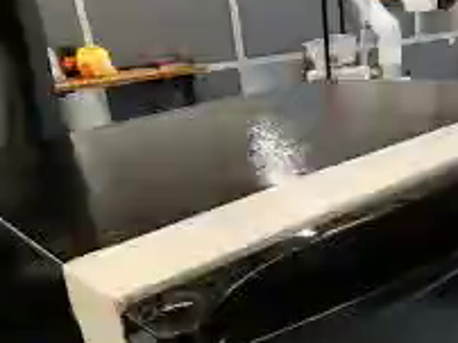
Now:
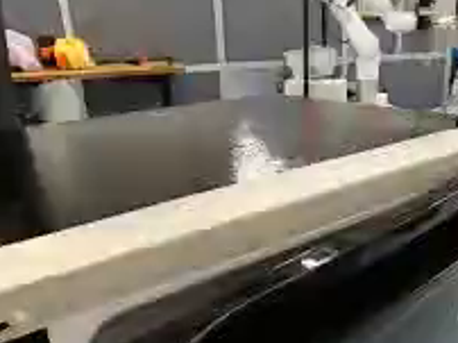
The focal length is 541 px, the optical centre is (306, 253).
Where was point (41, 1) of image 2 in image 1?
[60, 12]
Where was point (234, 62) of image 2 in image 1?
[254, 58]
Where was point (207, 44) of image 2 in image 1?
[225, 42]
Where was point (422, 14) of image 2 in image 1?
out of view
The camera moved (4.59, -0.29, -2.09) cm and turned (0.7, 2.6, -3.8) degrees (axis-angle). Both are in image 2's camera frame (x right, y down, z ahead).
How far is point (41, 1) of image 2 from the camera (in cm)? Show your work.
Same point in image 1: (60, 12)
Lens distortion: small
Corrected for the turn = (60, 12) rotated by (-0.7, -2.6, 3.8) degrees = (48, -2)
Disparity in x = 48 - 41 = 7 px, too small to triangulate
Depth by eye ≈ 261.8 cm
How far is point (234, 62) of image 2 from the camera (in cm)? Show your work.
Same point in image 1: (254, 58)
Lens distortion: small
Corrected for the turn = (254, 58) rotated by (-0.7, -2.6, 3.8) degrees = (242, 61)
Disparity in x = 242 - 234 = 8 px, too small to triangulate
Depth by eye ≈ 322.1 cm
